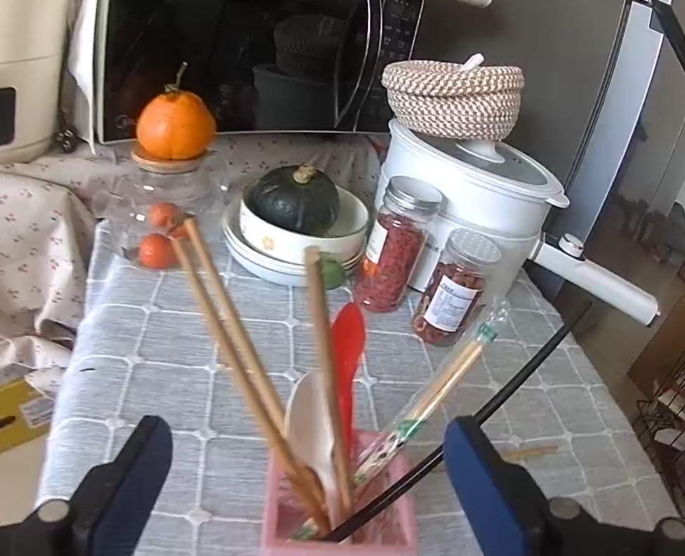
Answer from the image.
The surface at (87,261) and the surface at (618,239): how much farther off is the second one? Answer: 27.8 cm farther.
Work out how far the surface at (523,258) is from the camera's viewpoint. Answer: Depth: 51.7 cm.
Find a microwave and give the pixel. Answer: (249,40)
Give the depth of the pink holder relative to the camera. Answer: The camera is 17.3 cm from the pink holder.
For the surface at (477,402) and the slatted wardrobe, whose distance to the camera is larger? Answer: I don't see any slatted wardrobe in this image.
